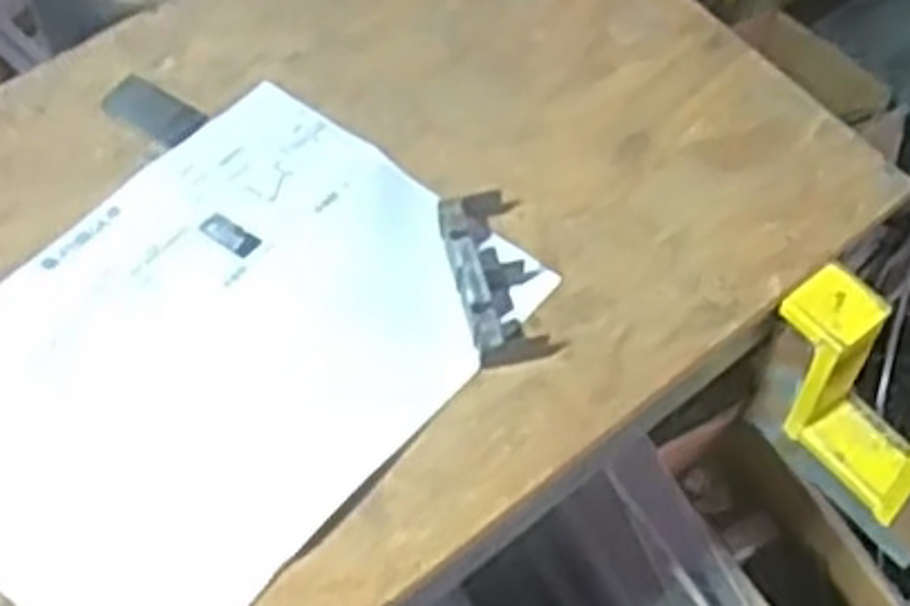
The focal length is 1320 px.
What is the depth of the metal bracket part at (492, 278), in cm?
68.2
